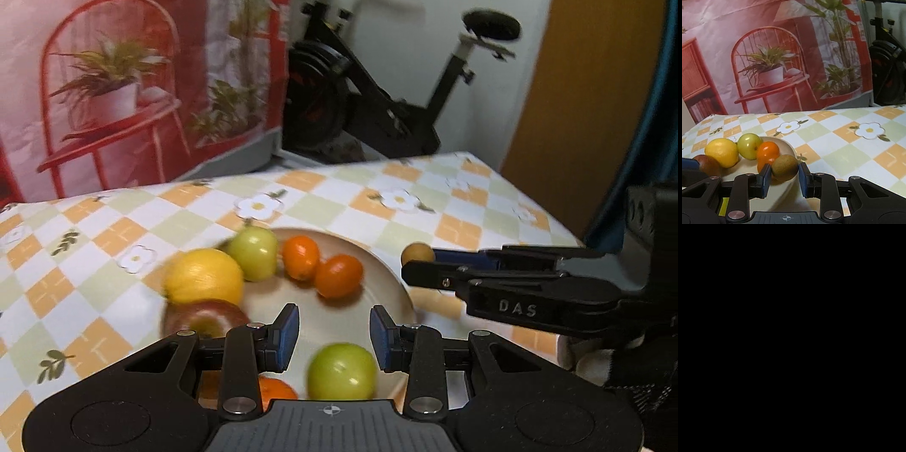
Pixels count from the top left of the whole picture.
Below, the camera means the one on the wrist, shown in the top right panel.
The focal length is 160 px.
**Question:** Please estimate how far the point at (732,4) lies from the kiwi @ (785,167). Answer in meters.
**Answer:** 0.916 meters.

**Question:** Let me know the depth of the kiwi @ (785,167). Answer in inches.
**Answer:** 5.5 inches.

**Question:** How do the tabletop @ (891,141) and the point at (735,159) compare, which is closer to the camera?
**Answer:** The tabletop @ (891,141).

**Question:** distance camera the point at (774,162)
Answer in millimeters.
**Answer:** 146 millimeters.

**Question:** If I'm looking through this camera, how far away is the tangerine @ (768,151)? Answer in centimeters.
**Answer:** 24.8 centimeters.

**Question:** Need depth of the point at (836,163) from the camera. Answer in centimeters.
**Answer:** 22.6 centimeters.

